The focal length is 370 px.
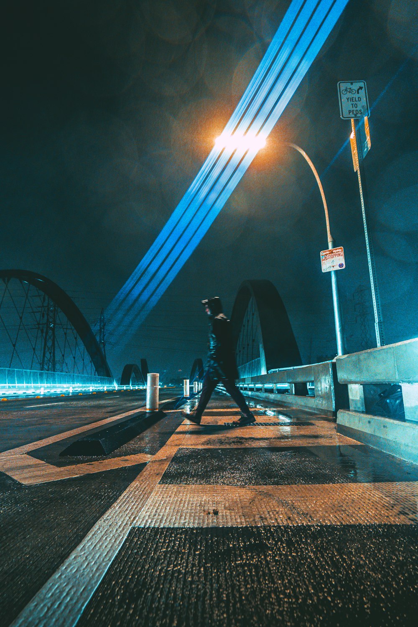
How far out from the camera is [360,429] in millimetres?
4410

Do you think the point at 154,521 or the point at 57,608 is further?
the point at 154,521

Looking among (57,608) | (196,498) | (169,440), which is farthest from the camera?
(169,440)

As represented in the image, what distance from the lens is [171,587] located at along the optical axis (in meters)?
1.24

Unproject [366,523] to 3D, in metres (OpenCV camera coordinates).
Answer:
(0.76, 1.01, 1.78)

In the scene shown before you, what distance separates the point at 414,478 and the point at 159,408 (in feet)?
24.0

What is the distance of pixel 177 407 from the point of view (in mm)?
10070

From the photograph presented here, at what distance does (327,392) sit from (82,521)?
557 centimetres

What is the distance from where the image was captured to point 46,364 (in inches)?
1831

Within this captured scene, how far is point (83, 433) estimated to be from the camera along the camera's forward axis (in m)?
5.21

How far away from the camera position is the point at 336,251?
10.7 meters

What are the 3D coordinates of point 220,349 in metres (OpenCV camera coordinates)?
(0.18, 0.57, 5.83)

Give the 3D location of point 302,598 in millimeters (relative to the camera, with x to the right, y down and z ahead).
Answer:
(300, 910, 1182)

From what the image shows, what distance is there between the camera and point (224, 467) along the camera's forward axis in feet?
9.93

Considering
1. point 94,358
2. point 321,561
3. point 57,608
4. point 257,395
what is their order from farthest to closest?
point 94,358 → point 257,395 → point 321,561 → point 57,608

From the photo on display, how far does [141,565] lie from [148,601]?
0.73 ft

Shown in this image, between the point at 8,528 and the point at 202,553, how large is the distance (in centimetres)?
99

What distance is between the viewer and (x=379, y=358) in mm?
3885

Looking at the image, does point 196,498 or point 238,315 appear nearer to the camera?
point 196,498

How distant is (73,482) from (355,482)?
1954 millimetres

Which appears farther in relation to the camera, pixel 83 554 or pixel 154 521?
pixel 154 521

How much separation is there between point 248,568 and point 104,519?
2.76 ft

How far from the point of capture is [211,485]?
248 cm
